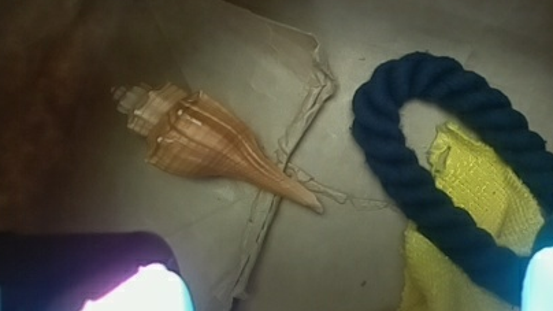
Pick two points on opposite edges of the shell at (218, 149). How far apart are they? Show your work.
Physical span ≈ 2.6 cm
Opposite edges: (211, 177), (229, 111)
Span in pixels = √((229 - 211)² + (177 - 111)²) = 68 px
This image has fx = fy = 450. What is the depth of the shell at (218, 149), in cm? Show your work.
Depth = focal length · physical span / span in pixels = 450 · 2.6 / 68 = 17.2 cm
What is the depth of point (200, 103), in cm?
16.6
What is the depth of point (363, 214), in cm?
17.9
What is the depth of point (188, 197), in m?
0.18
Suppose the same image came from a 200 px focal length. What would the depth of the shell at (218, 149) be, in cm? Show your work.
Depth = focal length · physical span / span in pixels = 200 · 2.6 / 68 = 7.6 cm
